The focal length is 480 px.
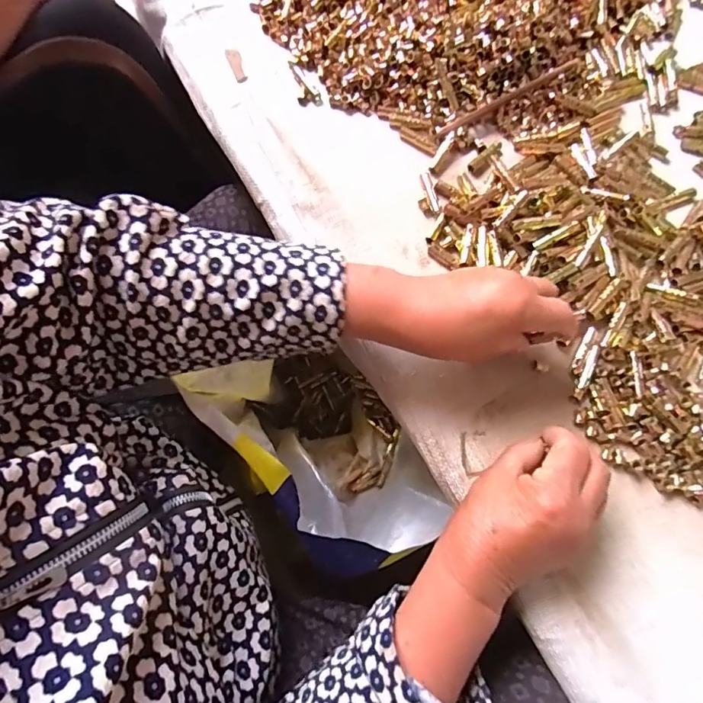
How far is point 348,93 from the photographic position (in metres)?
0.459

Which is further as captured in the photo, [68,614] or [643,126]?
[643,126]

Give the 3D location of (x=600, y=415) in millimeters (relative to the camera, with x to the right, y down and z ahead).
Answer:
(191, 49, 368)

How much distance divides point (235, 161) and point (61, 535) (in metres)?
0.338

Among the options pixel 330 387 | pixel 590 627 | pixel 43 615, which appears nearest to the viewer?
pixel 43 615

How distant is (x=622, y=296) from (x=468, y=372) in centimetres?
14.5

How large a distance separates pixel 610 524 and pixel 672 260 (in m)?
0.229

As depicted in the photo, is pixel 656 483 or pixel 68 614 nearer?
pixel 68 614

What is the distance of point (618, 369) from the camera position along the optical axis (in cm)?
38.1

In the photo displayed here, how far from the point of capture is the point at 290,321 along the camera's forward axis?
0.304m

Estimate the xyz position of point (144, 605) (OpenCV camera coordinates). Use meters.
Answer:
(-0.101, 0.124, 0.234)

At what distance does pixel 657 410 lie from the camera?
1.197 ft

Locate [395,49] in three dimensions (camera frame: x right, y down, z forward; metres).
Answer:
(0.042, -0.288, 0.457)

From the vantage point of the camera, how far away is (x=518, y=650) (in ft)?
1.150

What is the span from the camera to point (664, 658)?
31.9 centimetres

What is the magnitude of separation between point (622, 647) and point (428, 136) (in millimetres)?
435

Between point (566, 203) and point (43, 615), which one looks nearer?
point (43, 615)

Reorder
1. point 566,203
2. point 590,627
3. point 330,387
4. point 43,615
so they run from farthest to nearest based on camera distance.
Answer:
1. point 330,387
2. point 566,203
3. point 590,627
4. point 43,615

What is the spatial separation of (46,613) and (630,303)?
17.06 inches

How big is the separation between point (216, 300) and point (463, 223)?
8.99 inches

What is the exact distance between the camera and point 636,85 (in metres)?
0.488

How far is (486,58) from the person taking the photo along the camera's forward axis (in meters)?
0.456

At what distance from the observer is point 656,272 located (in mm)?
412
